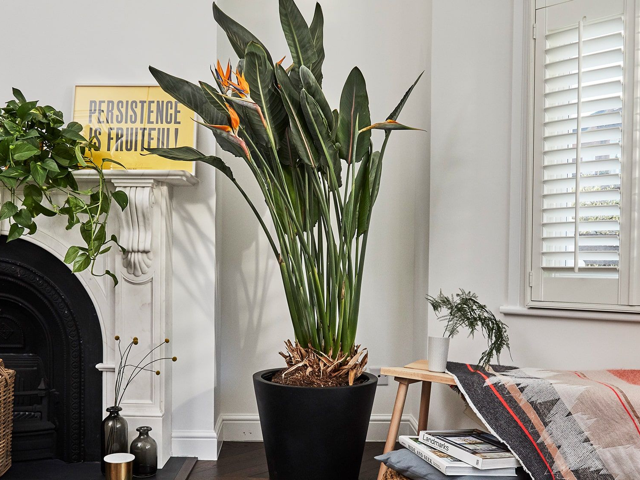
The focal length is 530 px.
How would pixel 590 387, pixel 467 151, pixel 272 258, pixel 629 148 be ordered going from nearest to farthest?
pixel 590 387
pixel 629 148
pixel 467 151
pixel 272 258

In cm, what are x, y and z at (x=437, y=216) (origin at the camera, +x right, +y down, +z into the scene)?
(52, -10, 236)

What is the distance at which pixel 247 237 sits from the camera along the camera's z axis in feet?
9.00

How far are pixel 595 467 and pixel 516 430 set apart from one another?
0.21m

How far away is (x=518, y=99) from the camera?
2.16 m

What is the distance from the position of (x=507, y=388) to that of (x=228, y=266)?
5.20 feet

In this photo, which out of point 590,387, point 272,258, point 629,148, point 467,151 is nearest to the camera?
point 590,387

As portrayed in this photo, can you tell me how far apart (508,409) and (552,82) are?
1263 millimetres

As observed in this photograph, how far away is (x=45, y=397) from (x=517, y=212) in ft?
7.07

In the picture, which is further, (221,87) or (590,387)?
(221,87)

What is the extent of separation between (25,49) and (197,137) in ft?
2.87

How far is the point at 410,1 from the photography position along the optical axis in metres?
2.78

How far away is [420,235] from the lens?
8.65 ft

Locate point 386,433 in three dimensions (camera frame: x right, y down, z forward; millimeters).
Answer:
(344, 999, 2738)

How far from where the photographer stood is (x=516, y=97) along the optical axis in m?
2.16

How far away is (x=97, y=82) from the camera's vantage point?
2.40 m

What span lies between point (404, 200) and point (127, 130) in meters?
1.39

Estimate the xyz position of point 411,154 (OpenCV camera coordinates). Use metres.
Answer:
(0.47, -0.44, 2.75)

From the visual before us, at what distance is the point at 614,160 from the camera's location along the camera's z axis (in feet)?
6.23

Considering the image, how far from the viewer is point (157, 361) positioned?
227 cm

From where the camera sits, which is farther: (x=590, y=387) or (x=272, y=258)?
(x=272, y=258)

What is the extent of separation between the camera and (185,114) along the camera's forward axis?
2.39 meters
